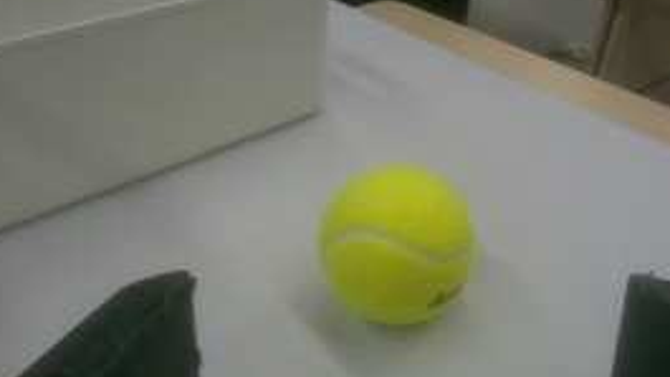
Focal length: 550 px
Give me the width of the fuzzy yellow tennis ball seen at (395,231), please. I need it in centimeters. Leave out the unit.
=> 6.3
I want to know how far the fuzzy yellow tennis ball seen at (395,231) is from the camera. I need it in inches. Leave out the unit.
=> 8.2
